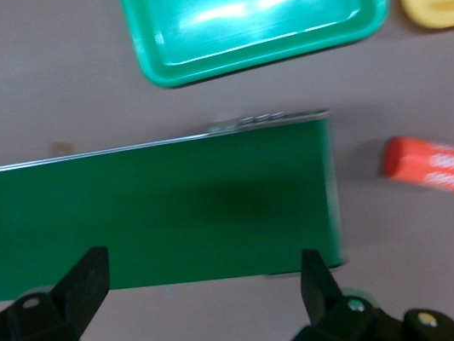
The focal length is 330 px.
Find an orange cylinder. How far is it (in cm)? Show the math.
Location: (416, 161)
Endpoints: (431, 186), (440, 143)
Apparent span = √((440 − 431)² + (186 − 143)²) = 44 px
Real span ≈ 4.5 cm
Distance from the camera = focal length × real span ÷ apparent span = 330 × 4.5 ÷ 44 = 33.8 cm
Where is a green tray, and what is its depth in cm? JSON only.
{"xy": [216, 3], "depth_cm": 34.7}
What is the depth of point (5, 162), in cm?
41.0
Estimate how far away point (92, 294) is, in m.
0.132
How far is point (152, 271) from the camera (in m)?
0.342
